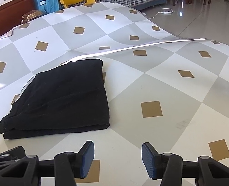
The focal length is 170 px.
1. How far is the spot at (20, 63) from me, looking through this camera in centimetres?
55.6
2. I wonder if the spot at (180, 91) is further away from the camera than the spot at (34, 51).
No
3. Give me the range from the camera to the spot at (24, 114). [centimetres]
33.5
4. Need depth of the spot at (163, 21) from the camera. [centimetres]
159.0
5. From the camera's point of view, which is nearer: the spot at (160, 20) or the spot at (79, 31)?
spot at (79, 31)
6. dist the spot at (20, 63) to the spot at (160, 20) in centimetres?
147.8
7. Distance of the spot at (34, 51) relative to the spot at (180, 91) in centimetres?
53.8
